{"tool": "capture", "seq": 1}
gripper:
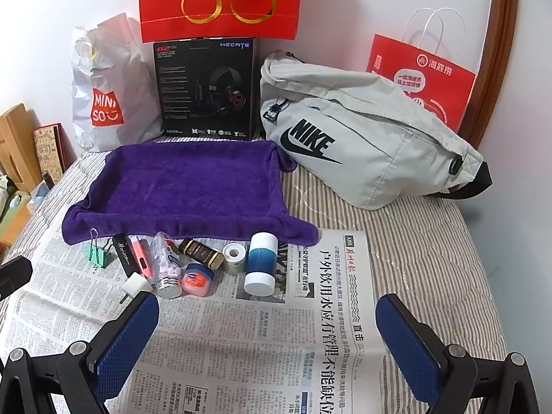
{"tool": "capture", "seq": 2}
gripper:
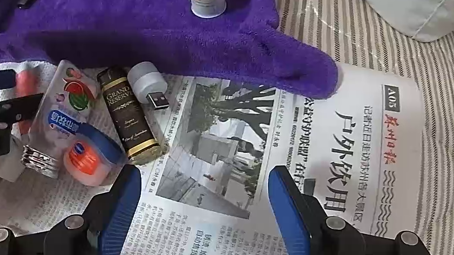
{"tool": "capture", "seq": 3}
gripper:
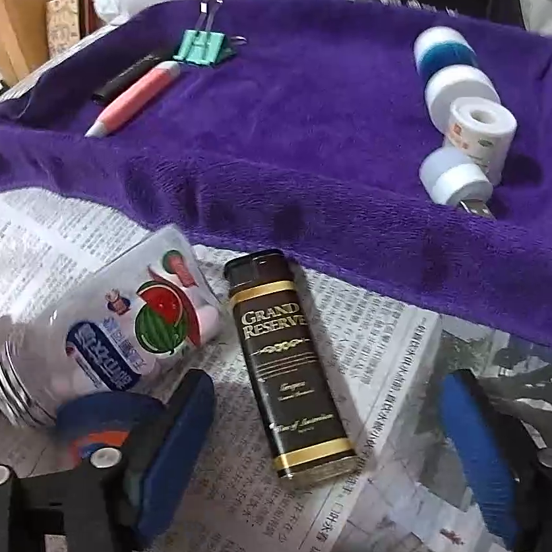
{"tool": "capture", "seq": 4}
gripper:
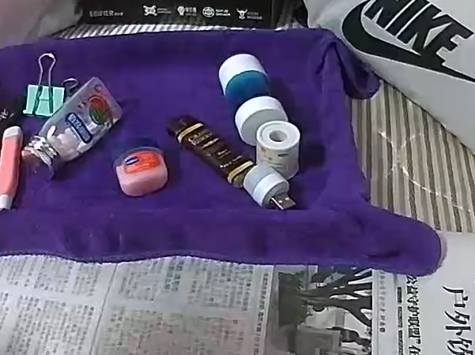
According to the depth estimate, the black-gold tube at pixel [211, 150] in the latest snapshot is 13.1 inches from the camera.
